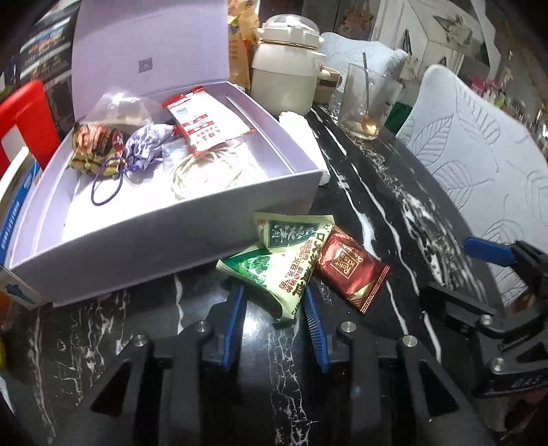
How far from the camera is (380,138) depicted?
30.2 centimetres

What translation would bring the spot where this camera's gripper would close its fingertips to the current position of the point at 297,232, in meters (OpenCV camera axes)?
(0.015, -0.035, 0.001)

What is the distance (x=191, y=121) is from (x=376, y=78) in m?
0.240

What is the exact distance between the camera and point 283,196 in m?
0.118

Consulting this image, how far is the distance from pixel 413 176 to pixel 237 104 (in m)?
0.256

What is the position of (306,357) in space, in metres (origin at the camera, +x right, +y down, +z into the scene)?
(0.020, 0.074, 0.108)

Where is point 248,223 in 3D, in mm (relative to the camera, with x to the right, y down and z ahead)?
(-14, -5, 123)

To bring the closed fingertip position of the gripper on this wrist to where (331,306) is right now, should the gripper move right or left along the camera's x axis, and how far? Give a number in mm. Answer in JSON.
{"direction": "right", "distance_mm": 29}

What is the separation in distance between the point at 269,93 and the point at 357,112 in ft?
0.428

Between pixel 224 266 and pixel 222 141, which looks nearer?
pixel 224 266

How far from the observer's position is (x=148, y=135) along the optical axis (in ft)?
0.546

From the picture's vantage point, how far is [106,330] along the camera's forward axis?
0.313ft

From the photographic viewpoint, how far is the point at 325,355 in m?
0.068

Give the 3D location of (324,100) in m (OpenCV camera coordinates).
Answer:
(0.103, -0.264, 0.353)

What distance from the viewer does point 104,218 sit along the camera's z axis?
0.142m

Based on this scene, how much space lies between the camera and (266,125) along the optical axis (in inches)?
6.60

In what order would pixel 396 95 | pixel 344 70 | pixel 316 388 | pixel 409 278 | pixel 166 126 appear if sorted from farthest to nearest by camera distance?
pixel 344 70 → pixel 396 95 → pixel 166 126 → pixel 409 278 → pixel 316 388

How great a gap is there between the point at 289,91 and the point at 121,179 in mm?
233

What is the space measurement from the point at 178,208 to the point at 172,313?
6.8cm

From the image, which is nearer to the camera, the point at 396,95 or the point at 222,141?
the point at 222,141

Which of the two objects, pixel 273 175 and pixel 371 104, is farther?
pixel 371 104

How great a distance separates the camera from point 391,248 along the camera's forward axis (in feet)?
0.537

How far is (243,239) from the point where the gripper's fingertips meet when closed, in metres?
0.036

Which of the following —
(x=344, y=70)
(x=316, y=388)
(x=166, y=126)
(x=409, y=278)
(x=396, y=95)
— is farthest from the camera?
(x=344, y=70)

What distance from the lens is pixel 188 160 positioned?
0.164 metres

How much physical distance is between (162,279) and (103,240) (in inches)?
2.12

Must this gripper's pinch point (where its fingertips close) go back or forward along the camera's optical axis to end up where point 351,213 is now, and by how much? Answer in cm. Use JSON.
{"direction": "forward", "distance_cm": 5.1}
